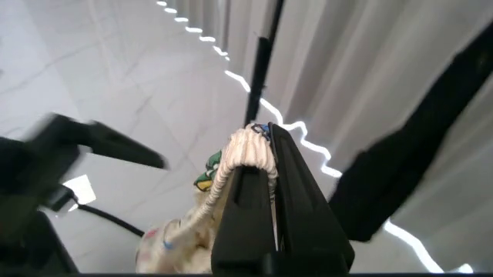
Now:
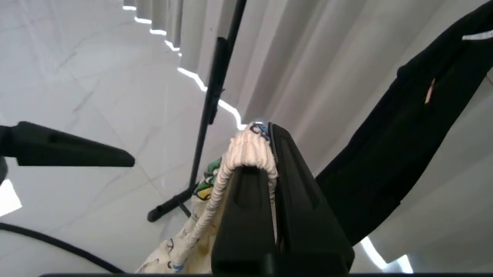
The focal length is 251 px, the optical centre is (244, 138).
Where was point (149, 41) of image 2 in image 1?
[200, 48]
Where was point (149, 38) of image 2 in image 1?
[199, 45]
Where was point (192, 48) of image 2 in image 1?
[238, 51]
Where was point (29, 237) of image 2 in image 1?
[102, 217]
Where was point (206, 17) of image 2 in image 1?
[250, 21]
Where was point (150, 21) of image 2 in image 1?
[201, 30]
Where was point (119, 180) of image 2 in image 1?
[172, 173]
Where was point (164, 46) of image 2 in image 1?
[213, 52]
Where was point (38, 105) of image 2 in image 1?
[108, 108]
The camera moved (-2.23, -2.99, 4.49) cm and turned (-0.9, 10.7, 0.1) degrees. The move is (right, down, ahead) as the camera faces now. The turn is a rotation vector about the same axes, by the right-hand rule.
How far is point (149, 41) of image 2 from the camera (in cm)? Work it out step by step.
Same point in image 1: (200, 48)
Lens distortion: small
Without the rotation = (200, 48) rotated by (0.9, -10.7, -0.1) degrees = (149, 39)
Disparity in y = 39 - 41 = -2 px, too small to triangulate
Depth ≈ 170.4 cm
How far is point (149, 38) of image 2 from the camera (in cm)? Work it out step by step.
Same point in image 1: (199, 45)
Lens distortion: small
Without the rotation = (199, 45) rotated by (0.9, -10.7, -0.1) degrees = (148, 35)
Disparity in y = 35 - 38 = -3 px, too small to triangulate
Depth ≈ 172.7 cm
